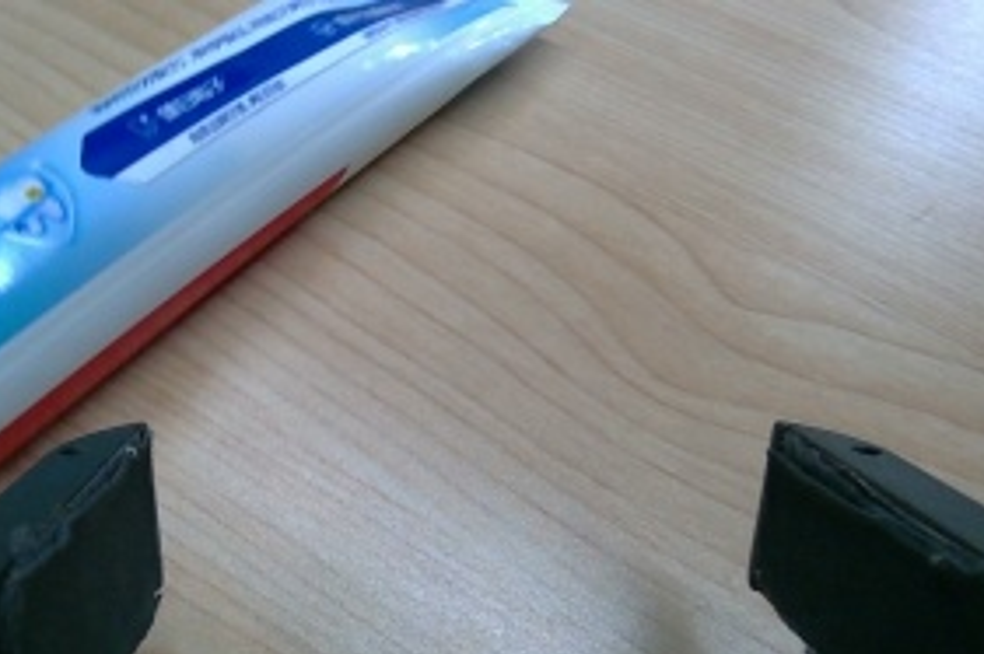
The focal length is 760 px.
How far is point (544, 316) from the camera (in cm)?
14.9
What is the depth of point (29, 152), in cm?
12.6
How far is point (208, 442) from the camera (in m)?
0.137
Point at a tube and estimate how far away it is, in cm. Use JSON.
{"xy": [50, 264], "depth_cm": 11.9}
